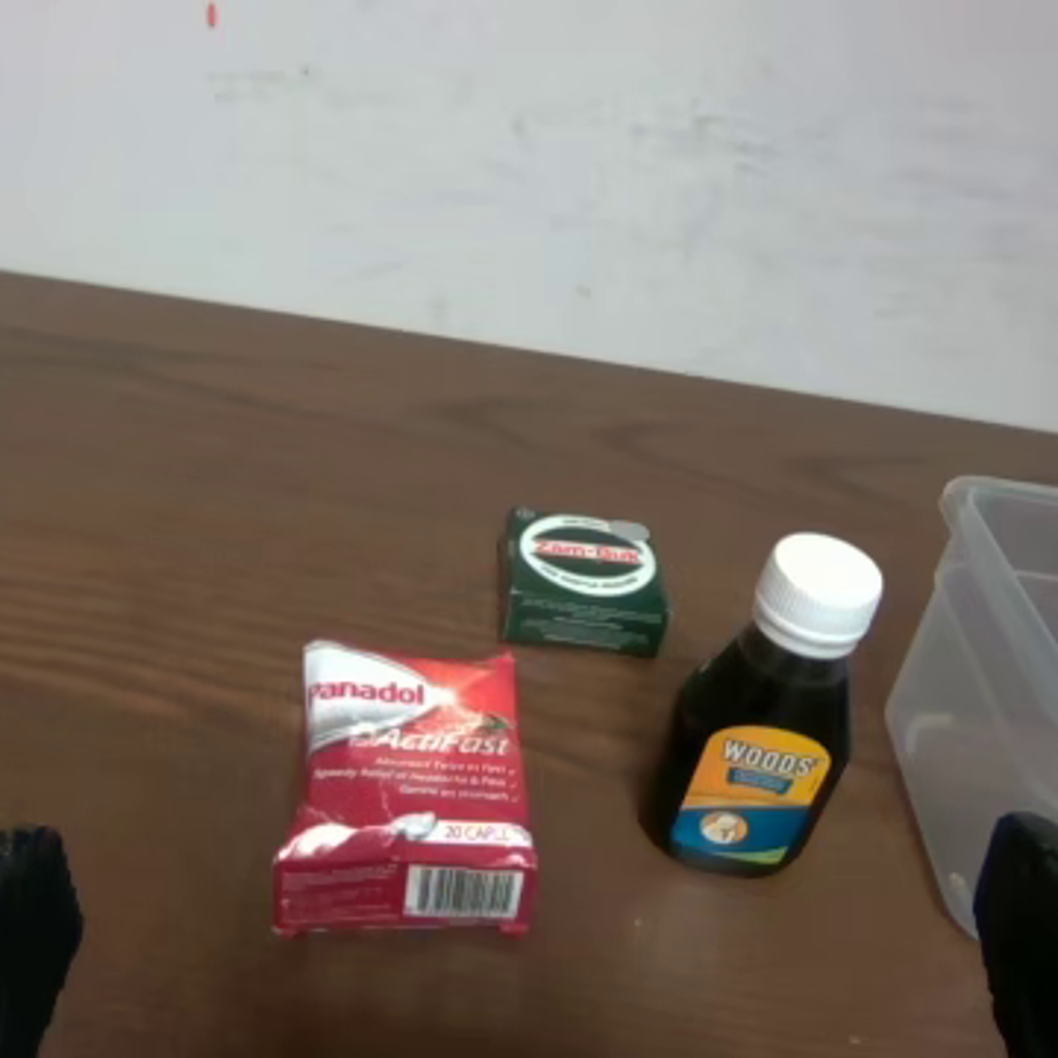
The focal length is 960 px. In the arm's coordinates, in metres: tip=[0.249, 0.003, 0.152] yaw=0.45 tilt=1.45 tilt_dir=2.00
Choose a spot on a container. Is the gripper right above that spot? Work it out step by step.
Container: at (1041, 636)
Going straight down, the gripper lands: below the picture
Offset right in the picture ≈ 0.157 m
Offset up in the picture ≈ 0.139 m
Picture right, in the arm's axes = (cos(yaw), sin(yaw)) = (cos(0.45), sin(0.45)) = (0.900, 0.435)
Picture up, in the arm's axes = (-sin(yaw), cos(yaw)) = (-0.435, 0.900)
Move = offset right · picture right + offset up · picture up = 0.157 · (0.900, 0.435) + 0.139 · (-0.435, 0.900) = (0.081, 0.193) m
Goal = tip + move = (0.249, 0.003) + (0.081, 0.193) = (0.330, 0.196) m
Length of the move = √(0.081² + 0.193²) = 0.209 m
Lined up (within 0.02 m)? 0.209 ≥ 0.02, so no
